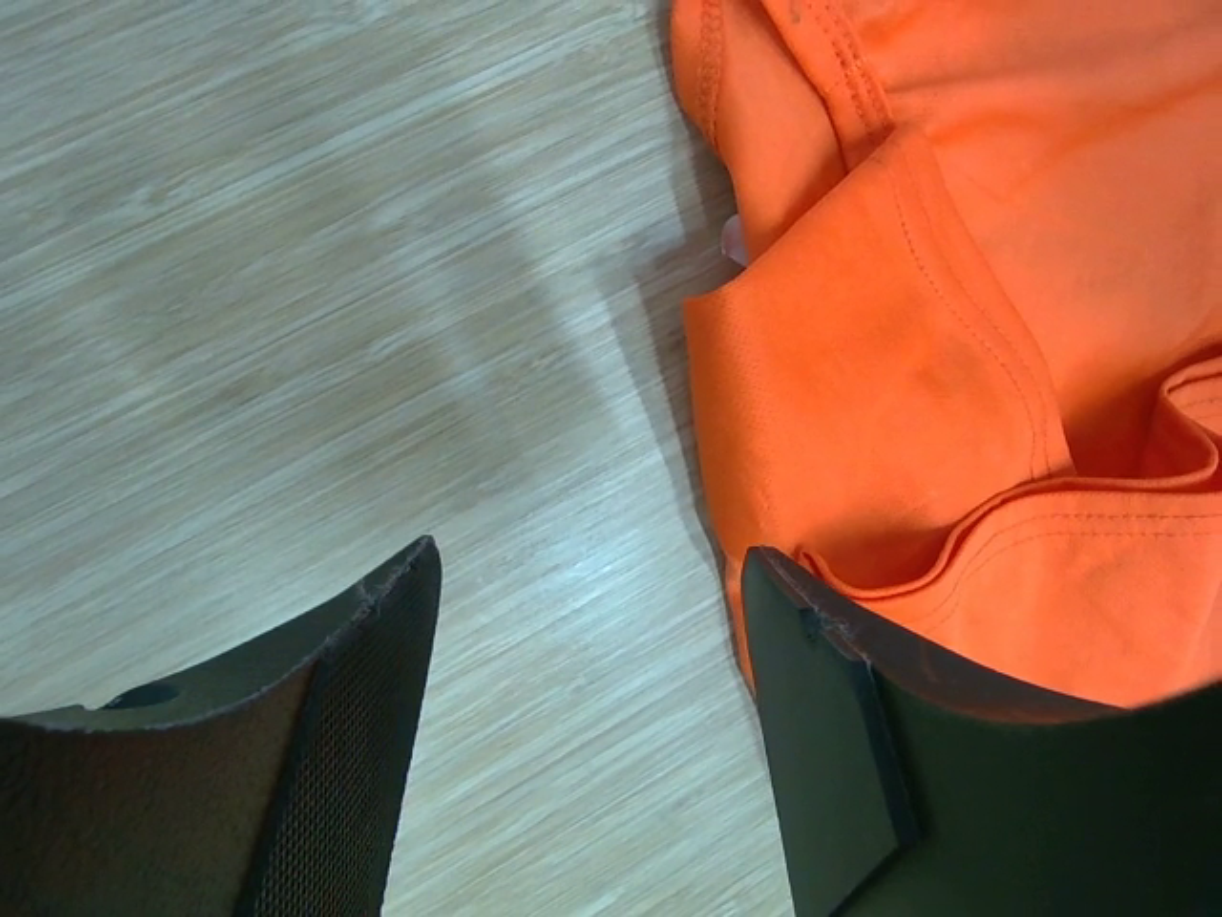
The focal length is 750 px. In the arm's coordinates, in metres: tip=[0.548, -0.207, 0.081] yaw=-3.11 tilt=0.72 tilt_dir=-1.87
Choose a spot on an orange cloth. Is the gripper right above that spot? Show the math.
Orange cloth: pixel (957, 371)
Going straight down, the gripper lands at: (537, 485)
Offset right in the picture ≈ 0.113 m
Offset up in the picture ≈ 0.030 m
Picture right, in the arm's axes = (cos(yaw), sin(yaw)) = (cos(-3.11), sin(-3.11)) = (-1.000, -0.032)
Picture up, in the arm's axes = (-sin(yaw), cos(yaw)) = (0.032, -1.000)
Move = offset right · picture right + offset up · picture up = 0.113 · (-1.000, -0.032) + 0.030 · (0.032, -1.000) = (-0.112, -0.034) m
New position = tip + move = (0.548, -0.207) + (-0.112, -0.034) = (0.436, -0.241) m
Distance to move = √((-0.112)² + (-0.034)²) = 0.117 m
Lined up (within 0.02 m)? 0.117 ≥ 0.02, so no
